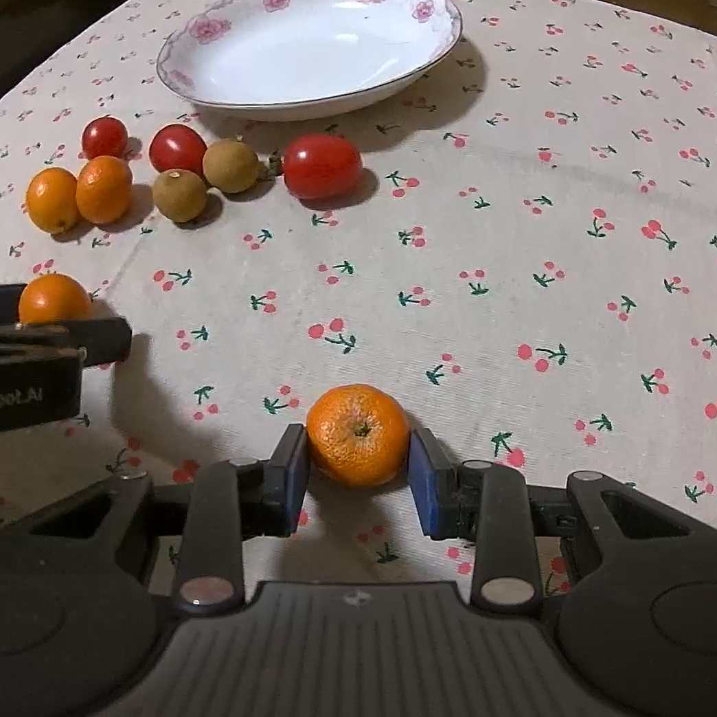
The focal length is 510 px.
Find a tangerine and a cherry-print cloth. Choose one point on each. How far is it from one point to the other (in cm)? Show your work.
Tangerine: at (357, 427), depth ≈ 14.3 cm
Cherry-print cloth: at (575, 266), depth ≈ 20.7 cm
Difference across the image ≈ 10.9 cm
Depth difference = 20.7 − 14.3 = 6.4 cm
Straight-line distance = √(difference across the image² + depth difference²) = √(10.9² + 6.4²) = 12.6 cm
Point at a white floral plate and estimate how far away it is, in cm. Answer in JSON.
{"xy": [330, 43], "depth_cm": 31.0}
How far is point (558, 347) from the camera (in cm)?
18.9
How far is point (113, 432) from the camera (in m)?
0.19
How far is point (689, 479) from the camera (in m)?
0.15
